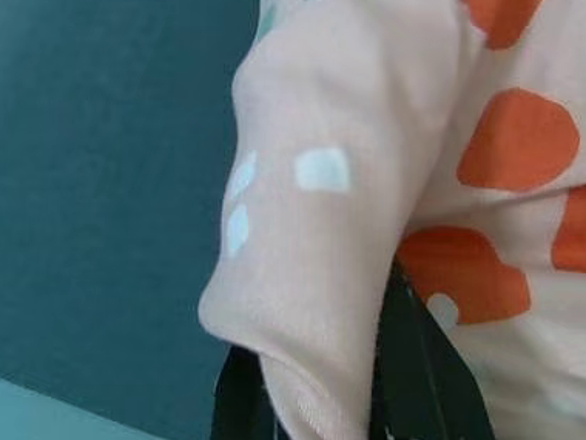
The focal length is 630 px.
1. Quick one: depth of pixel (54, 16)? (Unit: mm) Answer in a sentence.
In this image, the depth of pixel (54, 16) is roughly 309 mm.
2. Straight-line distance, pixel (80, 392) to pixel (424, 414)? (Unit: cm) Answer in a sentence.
The distance of pixel (80, 392) from pixel (424, 414) is about 29.9 cm.
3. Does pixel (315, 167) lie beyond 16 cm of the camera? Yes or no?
no
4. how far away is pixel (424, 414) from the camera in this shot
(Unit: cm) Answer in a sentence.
The camera is separated from pixel (424, 414) by 6.9 cm.
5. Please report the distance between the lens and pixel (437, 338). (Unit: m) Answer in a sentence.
The distance from the camera to pixel (437, 338) is 0.078 m.
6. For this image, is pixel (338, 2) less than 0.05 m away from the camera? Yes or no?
no
